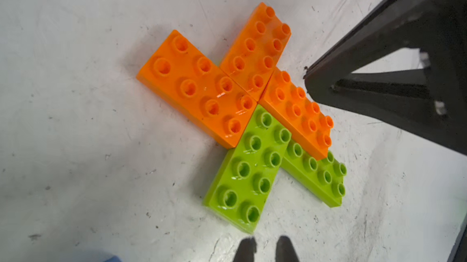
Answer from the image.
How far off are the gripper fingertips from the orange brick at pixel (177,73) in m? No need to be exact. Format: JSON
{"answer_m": 0.08}
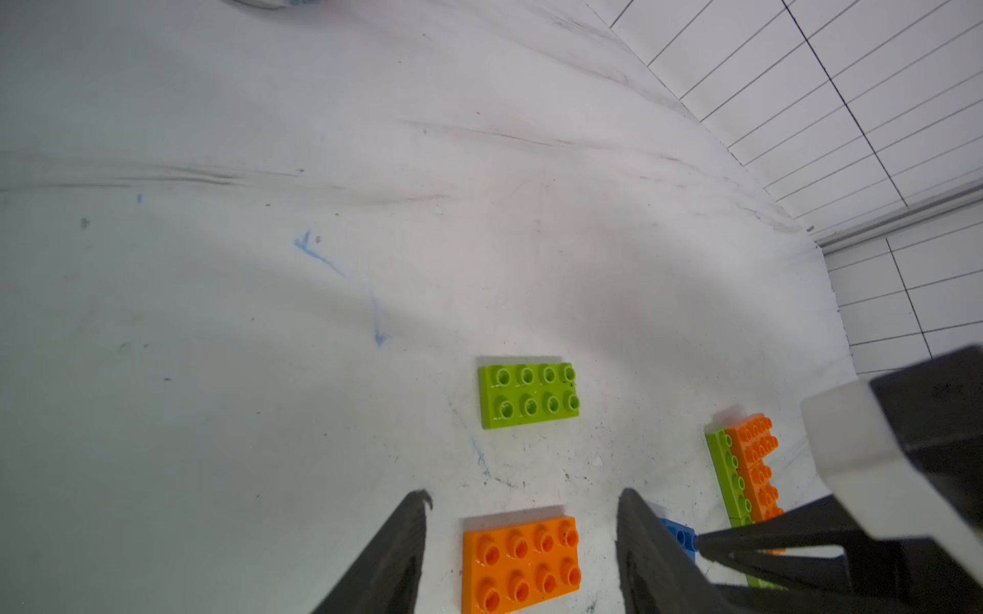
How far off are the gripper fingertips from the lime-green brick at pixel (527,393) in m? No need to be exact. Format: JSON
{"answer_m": 0.10}
